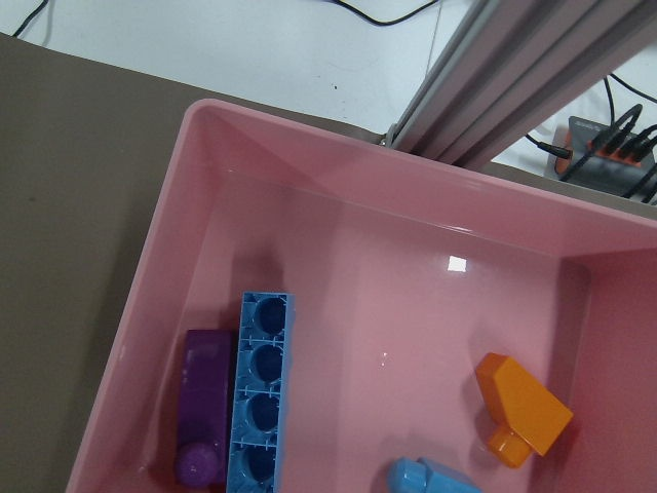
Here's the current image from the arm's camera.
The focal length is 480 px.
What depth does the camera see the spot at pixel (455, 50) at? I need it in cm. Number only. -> 22.6
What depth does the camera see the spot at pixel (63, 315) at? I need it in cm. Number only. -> 33.9
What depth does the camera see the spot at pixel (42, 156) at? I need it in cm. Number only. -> 35.3
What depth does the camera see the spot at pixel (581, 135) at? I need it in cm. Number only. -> 49.6
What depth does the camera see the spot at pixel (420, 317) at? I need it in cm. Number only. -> 36.3
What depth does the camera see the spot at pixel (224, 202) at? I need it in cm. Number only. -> 36.0
